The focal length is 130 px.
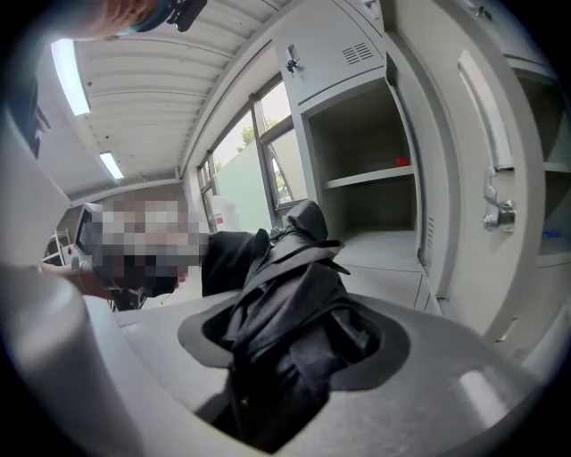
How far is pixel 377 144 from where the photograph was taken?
0.506 metres

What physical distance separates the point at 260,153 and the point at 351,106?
133.4 cm

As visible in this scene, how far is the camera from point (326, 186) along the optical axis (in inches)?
15.73

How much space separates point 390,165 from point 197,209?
3823 mm

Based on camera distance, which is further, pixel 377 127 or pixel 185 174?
pixel 185 174

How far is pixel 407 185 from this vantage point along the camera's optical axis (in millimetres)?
485

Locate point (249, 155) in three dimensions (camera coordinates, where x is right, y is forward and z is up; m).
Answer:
(-0.516, 1.701, 0.958)

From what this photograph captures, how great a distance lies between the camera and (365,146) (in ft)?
1.795

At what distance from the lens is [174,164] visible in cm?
290.8

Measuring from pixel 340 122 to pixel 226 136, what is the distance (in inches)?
92.65

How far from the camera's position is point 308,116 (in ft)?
1.102

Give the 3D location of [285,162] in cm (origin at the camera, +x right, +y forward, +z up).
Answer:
(-2.0, 140.6, 69.9)

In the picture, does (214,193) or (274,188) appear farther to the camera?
(214,193)

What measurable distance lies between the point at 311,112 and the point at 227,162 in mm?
2261

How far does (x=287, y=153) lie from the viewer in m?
1.344

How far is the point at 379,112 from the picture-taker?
1.078 ft

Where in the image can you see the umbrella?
(286, 294)

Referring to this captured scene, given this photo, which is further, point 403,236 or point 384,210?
point 384,210
